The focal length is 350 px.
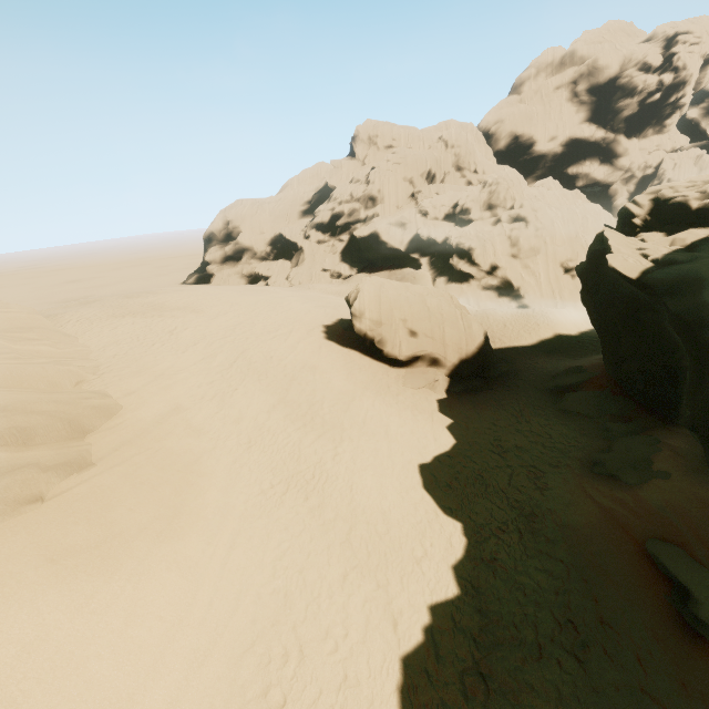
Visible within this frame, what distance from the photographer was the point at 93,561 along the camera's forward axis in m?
7.95

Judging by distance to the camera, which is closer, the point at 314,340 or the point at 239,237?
the point at 314,340

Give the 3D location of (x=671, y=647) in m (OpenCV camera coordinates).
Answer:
(7.03, 6.49, 7.85)

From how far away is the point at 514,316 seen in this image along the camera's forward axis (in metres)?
32.8

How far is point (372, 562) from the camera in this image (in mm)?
10141

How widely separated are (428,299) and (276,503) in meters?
16.1

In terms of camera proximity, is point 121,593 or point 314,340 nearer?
point 121,593

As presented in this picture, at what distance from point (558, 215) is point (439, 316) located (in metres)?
25.5

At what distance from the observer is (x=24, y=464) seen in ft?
28.9

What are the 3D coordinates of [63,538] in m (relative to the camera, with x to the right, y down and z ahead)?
(-6.56, 4.16, 8.00)

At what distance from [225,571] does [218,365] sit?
11.3m

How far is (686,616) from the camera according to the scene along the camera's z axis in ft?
26.3

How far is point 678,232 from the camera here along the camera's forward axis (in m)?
15.3

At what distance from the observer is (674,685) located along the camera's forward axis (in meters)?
7.37

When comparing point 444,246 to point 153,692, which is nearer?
point 153,692

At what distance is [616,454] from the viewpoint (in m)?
13.3

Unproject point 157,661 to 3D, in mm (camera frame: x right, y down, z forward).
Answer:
(-3985, 6230, 7184)

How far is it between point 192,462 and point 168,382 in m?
5.51

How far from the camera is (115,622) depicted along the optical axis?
732cm

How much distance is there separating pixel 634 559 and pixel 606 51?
9898cm

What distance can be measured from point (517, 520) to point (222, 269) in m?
73.8

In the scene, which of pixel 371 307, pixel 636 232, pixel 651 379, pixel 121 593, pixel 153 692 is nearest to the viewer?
pixel 153 692

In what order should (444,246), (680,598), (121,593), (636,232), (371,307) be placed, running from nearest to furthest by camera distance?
(121,593), (680,598), (636,232), (371,307), (444,246)
